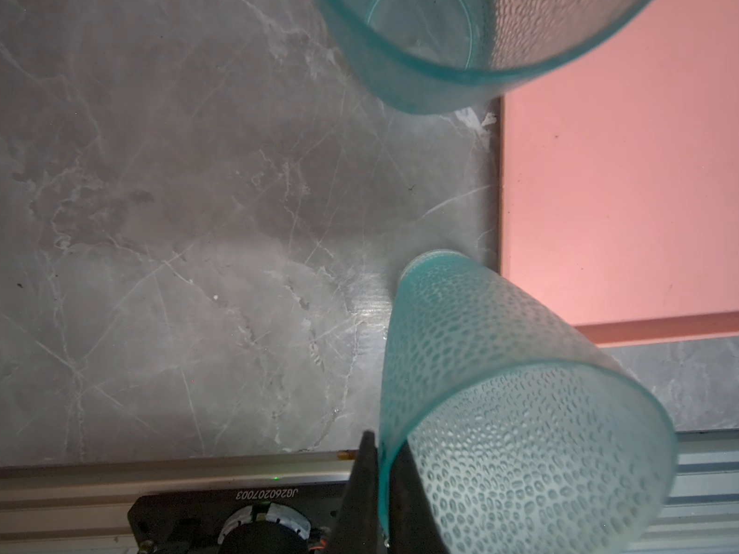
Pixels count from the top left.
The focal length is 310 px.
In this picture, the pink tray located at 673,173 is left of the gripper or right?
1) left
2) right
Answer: 2)
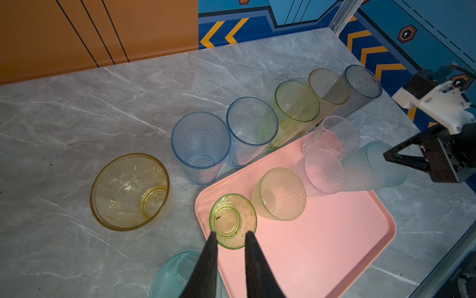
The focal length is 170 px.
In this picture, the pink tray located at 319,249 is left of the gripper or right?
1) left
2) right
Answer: 2)
